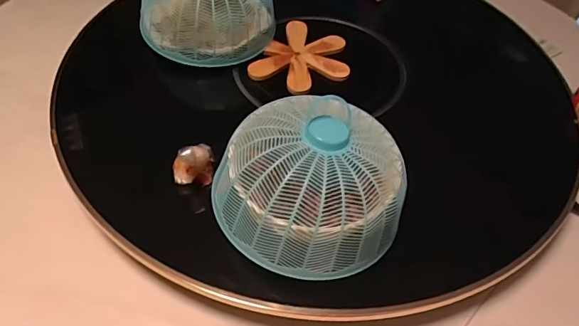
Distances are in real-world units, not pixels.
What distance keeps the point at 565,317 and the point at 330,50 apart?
1.584ft

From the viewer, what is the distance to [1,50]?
2.425 feet

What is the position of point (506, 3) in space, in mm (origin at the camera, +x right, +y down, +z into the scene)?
(488, -360, 964)

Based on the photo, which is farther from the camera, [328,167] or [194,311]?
[194,311]

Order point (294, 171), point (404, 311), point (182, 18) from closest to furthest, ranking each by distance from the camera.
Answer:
1. point (294, 171)
2. point (404, 311)
3. point (182, 18)

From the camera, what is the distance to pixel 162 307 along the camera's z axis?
0.49 metres

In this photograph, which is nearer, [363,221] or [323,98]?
[363,221]

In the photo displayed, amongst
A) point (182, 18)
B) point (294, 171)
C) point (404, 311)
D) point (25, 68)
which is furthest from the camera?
point (25, 68)

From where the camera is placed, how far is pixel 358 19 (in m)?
0.85

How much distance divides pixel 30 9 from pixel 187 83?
389 millimetres

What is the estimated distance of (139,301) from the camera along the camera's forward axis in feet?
1.62

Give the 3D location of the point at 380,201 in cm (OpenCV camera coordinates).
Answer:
(8.7, 3.7, 41.0)

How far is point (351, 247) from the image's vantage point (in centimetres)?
41.5

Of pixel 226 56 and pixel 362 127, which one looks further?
pixel 226 56

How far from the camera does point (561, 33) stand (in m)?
0.89

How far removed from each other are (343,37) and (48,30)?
536mm

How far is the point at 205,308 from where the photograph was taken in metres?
0.50

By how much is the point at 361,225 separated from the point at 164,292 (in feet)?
0.83

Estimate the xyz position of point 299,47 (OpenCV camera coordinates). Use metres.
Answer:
(0.016, -0.187, 0.691)

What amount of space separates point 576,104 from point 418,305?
439 millimetres

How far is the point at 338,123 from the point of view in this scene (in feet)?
1.43

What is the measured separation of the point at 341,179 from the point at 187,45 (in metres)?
0.36

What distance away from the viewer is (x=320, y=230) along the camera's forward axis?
0.39m
